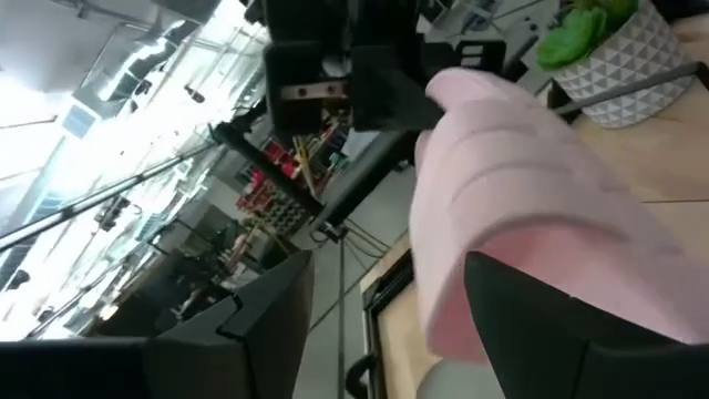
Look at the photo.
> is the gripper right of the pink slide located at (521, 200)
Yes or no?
No
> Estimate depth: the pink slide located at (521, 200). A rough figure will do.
13 cm
